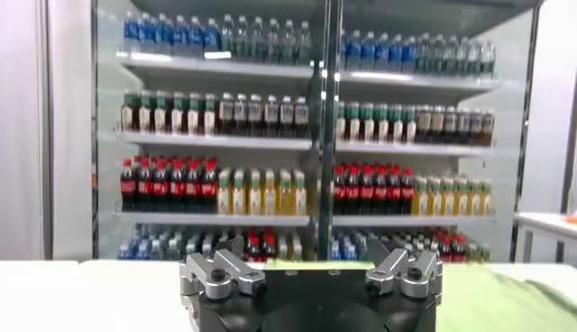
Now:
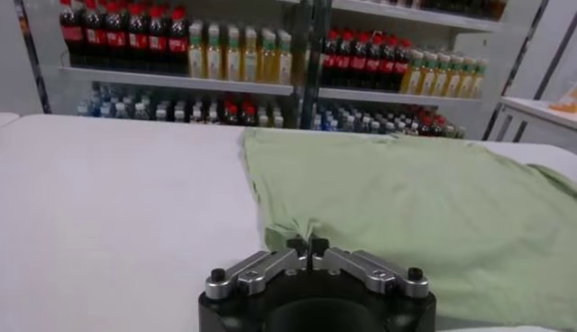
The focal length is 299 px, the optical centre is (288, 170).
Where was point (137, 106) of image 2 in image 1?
[170, 242]
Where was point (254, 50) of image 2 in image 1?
[273, 188]
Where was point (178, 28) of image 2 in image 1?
[210, 176]
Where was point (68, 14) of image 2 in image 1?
[127, 173]
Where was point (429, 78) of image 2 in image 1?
[437, 200]
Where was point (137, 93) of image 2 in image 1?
[171, 230]
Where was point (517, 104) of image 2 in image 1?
[528, 219]
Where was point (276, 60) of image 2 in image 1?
[292, 196]
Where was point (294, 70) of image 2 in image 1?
[309, 203]
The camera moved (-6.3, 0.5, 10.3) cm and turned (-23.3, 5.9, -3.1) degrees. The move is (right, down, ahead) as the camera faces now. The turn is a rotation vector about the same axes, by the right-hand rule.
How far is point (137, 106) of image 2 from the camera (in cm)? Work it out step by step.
Same point in image 1: (170, 242)
Lens distortion: small
Corrected for the turn = (170, 242) rotated by (23.3, -5.9, 3.1) degrees = (133, 111)
Disparity in y = 111 - 106 = 5 px, too small to triangulate
Depth ≈ 120.5 cm
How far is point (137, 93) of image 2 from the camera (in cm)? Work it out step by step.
Same point in image 1: (171, 230)
Lens distortion: small
Corrected for the turn = (171, 230) rotated by (23.3, -5.9, 3.1) degrees = (133, 99)
Disparity in y = 99 - 93 = 6 px, too small to triangulate
Depth ≈ 132.7 cm
